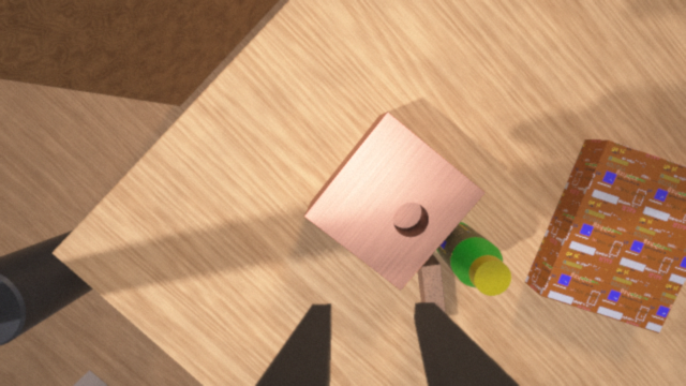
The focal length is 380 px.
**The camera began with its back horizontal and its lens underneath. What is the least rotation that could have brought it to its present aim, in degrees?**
About 9°.

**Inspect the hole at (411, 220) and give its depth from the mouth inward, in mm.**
About 33 millimetres.

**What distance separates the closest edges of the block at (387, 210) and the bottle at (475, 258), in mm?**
About 15 millimetres.

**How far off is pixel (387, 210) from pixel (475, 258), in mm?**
About 83 millimetres.

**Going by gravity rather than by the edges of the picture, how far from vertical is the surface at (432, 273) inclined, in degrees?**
About 90°.

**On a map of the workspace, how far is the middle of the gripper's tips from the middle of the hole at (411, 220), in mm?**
About 51 millimetres.

